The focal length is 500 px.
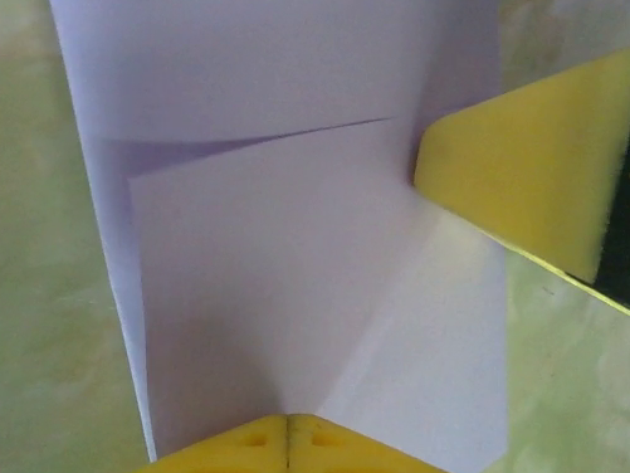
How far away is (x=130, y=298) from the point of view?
0.073 metres

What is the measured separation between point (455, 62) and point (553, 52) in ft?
0.134

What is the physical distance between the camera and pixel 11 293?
6.3 cm

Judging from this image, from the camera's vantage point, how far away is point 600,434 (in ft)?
0.610

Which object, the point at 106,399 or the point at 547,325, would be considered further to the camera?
the point at 547,325

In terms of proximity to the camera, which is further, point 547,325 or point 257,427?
point 547,325

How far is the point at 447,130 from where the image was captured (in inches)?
3.92

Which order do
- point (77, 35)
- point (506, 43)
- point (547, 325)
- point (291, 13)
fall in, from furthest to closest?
point (547, 325) > point (506, 43) > point (291, 13) > point (77, 35)

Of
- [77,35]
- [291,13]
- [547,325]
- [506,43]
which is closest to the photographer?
[77,35]

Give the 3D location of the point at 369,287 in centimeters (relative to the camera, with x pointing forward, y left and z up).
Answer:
(10.4, -1.1, -1.1)

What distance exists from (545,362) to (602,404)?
0.167 feet

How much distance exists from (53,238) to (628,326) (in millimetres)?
198

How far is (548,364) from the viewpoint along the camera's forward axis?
6.10 inches

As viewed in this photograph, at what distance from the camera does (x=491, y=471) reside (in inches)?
5.61

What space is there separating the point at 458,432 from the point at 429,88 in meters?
0.087

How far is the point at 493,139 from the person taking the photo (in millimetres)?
91

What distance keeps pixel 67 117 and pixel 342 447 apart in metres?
0.063

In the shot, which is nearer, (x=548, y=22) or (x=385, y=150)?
(x=385, y=150)

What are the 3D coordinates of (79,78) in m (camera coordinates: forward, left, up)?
(0.066, 0.032, 0.022)

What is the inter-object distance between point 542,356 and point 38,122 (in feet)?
0.483

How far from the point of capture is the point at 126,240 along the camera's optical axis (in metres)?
0.072

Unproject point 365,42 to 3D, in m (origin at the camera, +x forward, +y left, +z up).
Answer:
(0.096, -0.009, 0.037)

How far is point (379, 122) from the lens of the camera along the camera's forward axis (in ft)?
0.329
